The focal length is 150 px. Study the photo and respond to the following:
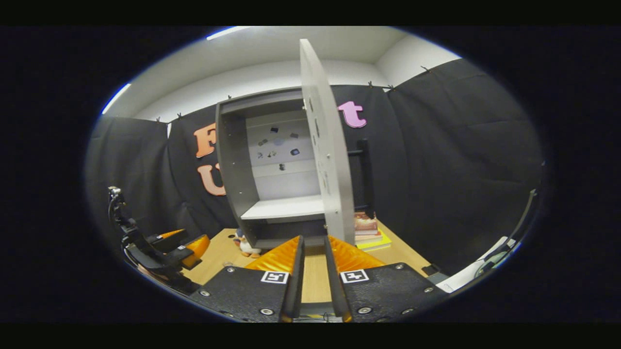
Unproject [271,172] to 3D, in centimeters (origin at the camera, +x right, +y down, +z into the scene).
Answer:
(-25.0, -9.9, 90.9)

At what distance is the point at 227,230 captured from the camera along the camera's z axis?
3.530ft

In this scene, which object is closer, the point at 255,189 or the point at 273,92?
the point at 273,92

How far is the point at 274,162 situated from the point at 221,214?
72.6 centimetres

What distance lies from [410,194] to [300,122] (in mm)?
1060

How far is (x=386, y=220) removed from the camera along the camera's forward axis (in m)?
1.091

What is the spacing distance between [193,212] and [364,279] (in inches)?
55.22

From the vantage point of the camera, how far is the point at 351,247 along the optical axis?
0.378ft

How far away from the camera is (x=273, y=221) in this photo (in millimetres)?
992

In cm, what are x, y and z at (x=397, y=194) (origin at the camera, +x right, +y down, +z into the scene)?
(69.6, 7.3, 103.4)

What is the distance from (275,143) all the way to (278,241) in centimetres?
65.6

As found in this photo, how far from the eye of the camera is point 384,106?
890mm

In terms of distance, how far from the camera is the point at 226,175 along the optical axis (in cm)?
54.7

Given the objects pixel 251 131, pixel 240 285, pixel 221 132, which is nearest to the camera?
pixel 240 285

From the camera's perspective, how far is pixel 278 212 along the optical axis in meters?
0.660

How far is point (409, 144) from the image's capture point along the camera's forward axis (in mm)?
913

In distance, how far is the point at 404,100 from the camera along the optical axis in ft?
2.582

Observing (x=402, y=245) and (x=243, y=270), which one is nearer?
(x=243, y=270)

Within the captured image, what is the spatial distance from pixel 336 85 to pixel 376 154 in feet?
2.348

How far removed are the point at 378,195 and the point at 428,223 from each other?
0.595 meters

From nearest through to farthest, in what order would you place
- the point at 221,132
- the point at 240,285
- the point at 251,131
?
the point at 240,285, the point at 221,132, the point at 251,131

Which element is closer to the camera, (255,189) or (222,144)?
(222,144)

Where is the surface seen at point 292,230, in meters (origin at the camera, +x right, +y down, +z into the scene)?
(-0.111, 0.312, 0.863)
